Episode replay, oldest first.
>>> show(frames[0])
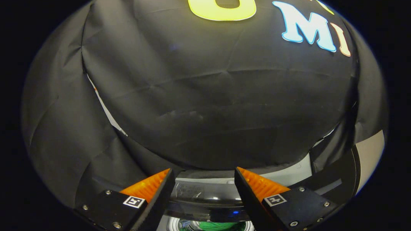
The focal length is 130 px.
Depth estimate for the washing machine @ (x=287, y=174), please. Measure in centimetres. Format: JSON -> {"estimate_cm": 80.7}
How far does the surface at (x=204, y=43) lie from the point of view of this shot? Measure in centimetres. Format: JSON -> {"estimate_cm": 42.5}
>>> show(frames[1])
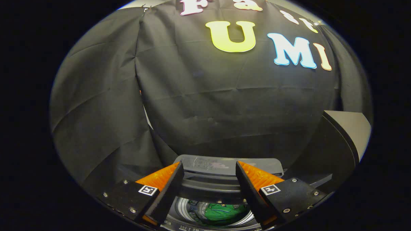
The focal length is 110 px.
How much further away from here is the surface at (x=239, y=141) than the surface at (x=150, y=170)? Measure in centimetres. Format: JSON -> {"estimate_cm": 18.3}
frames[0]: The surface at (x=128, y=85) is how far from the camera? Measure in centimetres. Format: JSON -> {"estimate_cm": 44.6}
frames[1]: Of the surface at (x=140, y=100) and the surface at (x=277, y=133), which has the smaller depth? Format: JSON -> {"estimate": "surface at (x=140, y=100)"}
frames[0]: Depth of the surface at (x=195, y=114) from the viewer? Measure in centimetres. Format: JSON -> {"estimate_cm": 61.3}
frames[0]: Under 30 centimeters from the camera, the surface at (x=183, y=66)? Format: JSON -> {"estimate": false}
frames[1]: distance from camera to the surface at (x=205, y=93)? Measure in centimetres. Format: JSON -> {"estimate_cm": 66.0}
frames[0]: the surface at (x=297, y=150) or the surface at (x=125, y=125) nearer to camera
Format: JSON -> {"estimate": "surface at (x=125, y=125)"}
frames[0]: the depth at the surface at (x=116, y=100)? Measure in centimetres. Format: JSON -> {"estimate_cm": 45.4}
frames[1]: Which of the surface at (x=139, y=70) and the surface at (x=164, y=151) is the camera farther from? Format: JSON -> {"estimate": "surface at (x=164, y=151)"}
